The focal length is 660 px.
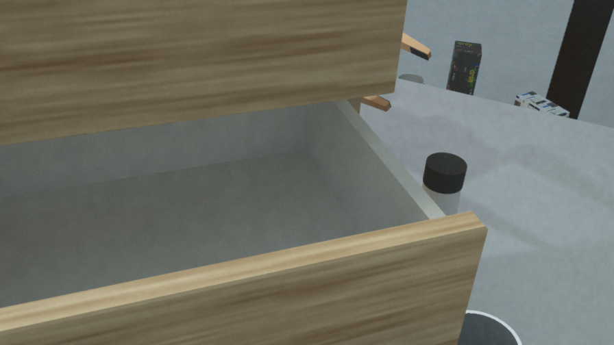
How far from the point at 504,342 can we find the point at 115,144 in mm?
349

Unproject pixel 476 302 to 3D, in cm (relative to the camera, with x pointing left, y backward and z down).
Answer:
(-17.8, -69.3, 13.6)

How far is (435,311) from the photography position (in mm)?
275

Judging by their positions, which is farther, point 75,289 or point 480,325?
point 480,325

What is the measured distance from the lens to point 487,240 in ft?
2.550

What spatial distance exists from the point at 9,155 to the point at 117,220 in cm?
6.7

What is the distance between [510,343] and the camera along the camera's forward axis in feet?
1.731

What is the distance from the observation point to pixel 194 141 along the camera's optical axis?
0.390 m

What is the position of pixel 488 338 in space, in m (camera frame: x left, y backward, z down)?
(-0.150, -0.547, 0.138)

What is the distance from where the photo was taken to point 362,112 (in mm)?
1015

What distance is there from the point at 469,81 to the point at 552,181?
0.860 metres

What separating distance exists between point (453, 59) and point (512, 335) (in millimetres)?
1251

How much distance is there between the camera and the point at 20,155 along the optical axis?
0.355m

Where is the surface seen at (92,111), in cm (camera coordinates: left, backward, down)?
(8.6, -26.4, -2.4)

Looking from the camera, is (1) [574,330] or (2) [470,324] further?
(1) [574,330]

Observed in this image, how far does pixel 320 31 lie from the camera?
281mm

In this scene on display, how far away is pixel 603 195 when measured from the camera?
86.7 centimetres

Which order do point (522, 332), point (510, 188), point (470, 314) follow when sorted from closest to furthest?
point (470, 314)
point (522, 332)
point (510, 188)

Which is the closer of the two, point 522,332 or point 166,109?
point 166,109

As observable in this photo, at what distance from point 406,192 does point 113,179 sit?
7.08 inches

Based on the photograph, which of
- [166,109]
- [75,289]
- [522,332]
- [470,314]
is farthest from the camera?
[522,332]

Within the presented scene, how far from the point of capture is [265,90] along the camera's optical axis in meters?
0.287

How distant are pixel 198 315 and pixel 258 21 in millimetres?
119
